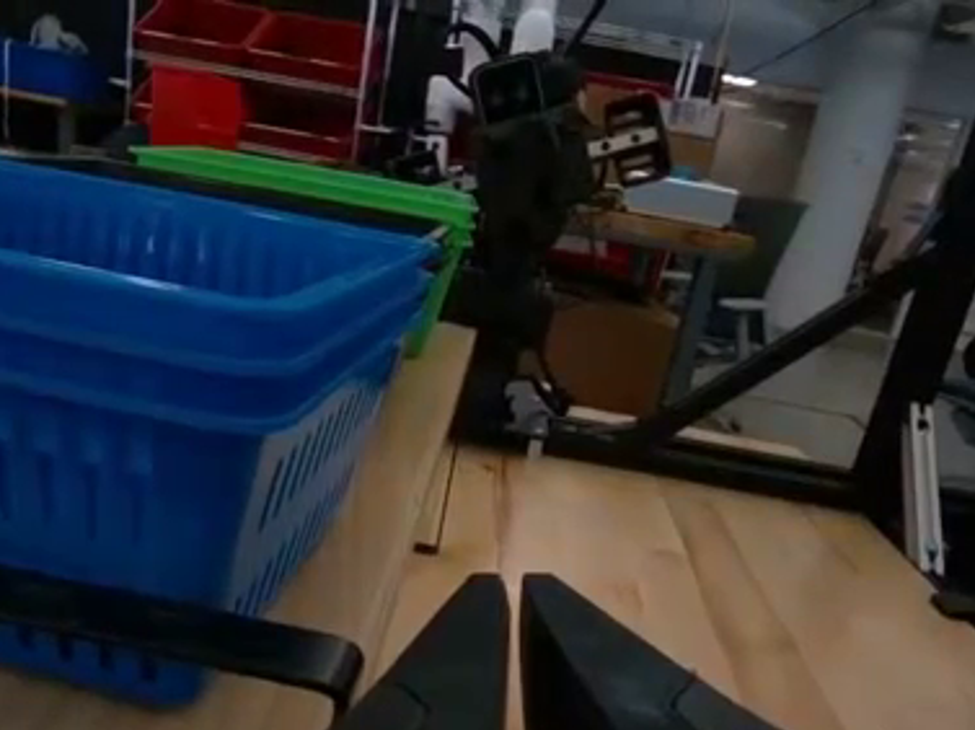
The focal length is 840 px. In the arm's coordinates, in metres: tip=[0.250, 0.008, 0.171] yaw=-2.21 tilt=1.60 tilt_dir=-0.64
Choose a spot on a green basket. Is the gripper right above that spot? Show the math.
Green basket: pixel (290, 182)
Where the gripper would land: below the picture
Gap right in the picture: about -0.089 m
Gap up in the picture: about 0.298 m
Picture right, in the arm's axes = (cos(yaw), sin(yaw)) = (cos(-2.21), sin(-2.21)) = (-0.597, -0.803)
Picture up, in the arm's axes = (-sin(yaw), cos(yaw)) = (0.803, -0.597)
Move = gap right * picture right + gap up * picture up = -0.089 * (-0.597, -0.803) + 0.298 * (0.803, -0.597) = (0.292, -0.106) m
Goal = tip + move = (0.250, 0.008) + (0.292, -0.106) = (0.542, -0.098) m
Length of the move = sqrt(0.292^2 + (-0.106)^2) = 0.311 m
Lined up (within 0.02 m)? 0.311 >= 0.02, so no
